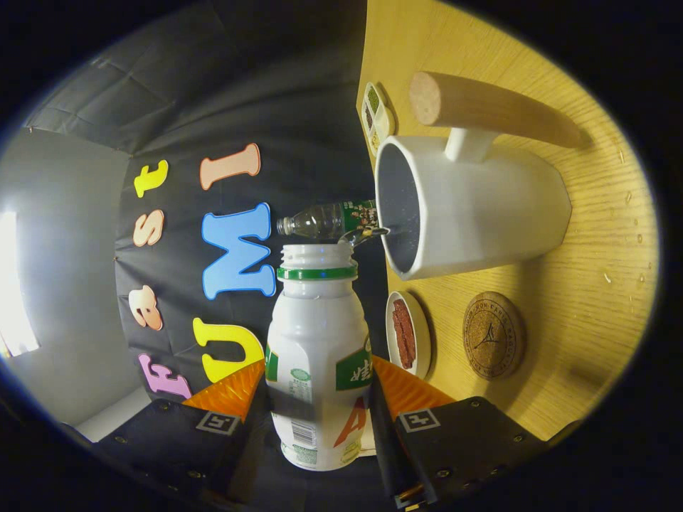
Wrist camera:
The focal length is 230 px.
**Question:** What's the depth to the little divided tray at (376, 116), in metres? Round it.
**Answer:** About 0.40 metres from the camera.

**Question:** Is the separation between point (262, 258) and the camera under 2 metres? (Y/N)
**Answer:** Y.

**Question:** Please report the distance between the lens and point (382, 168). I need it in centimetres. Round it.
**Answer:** Somewhere near 13 centimetres.

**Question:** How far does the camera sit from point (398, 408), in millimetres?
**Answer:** Point (398, 408) sits about 76 millimetres away.

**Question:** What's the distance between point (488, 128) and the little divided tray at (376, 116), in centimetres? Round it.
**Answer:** Estimated: 46 centimetres.

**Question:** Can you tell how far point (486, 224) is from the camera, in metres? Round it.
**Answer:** Roughly 0.08 metres.

